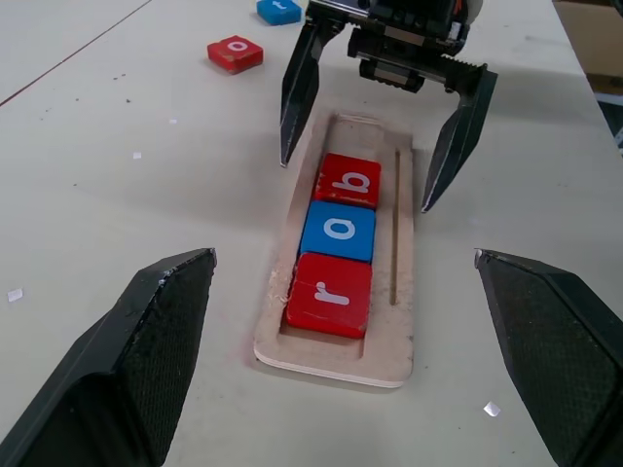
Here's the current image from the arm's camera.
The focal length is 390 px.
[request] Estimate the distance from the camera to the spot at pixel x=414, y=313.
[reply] 6.3 inches
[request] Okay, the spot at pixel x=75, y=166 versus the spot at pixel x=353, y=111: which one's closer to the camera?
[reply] the spot at pixel x=75, y=166
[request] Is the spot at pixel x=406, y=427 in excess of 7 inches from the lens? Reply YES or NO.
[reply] NO
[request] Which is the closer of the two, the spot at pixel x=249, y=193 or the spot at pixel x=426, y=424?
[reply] the spot at pixel x=426, y=424
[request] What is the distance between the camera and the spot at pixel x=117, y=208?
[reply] 7.4 inches
